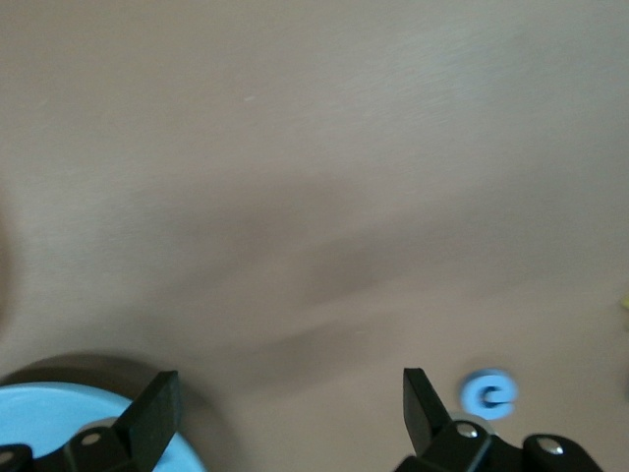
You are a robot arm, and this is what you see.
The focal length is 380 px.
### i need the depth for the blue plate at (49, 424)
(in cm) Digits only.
23.6

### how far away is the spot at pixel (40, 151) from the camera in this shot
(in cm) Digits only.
20.9

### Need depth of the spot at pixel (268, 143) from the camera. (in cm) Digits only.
21.1

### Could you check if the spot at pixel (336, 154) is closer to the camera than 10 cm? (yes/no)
no

